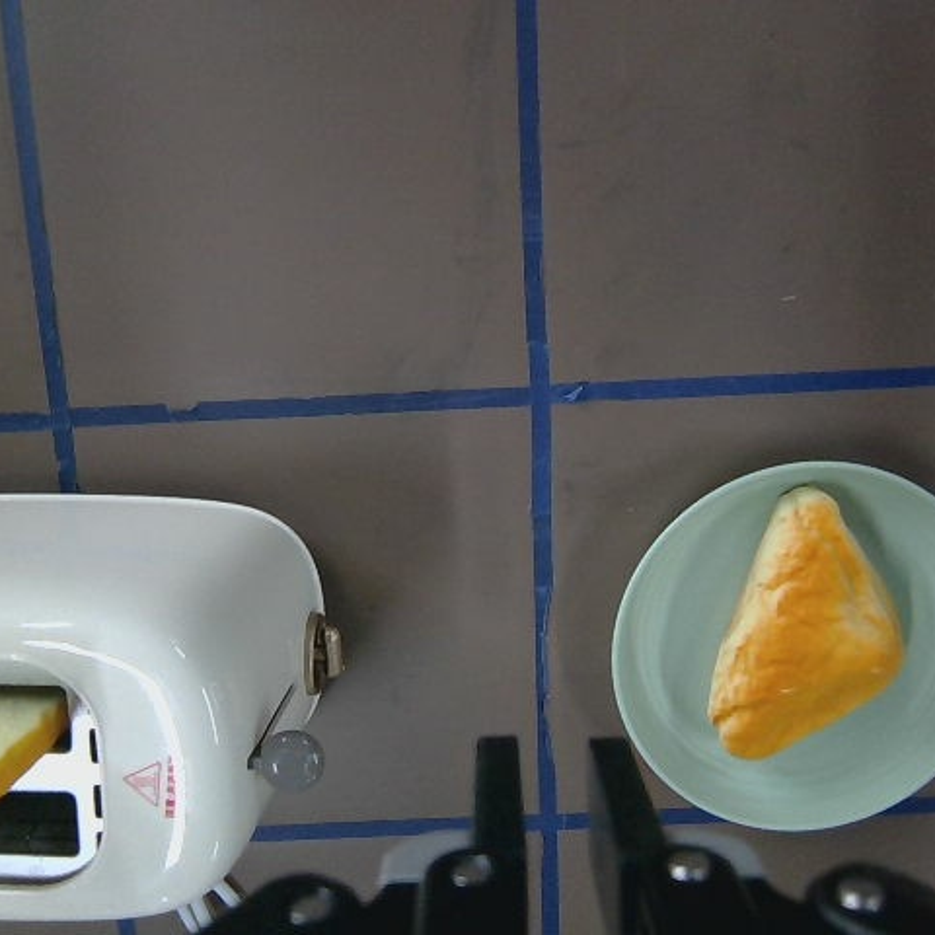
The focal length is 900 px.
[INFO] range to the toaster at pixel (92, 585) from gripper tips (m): 0.229
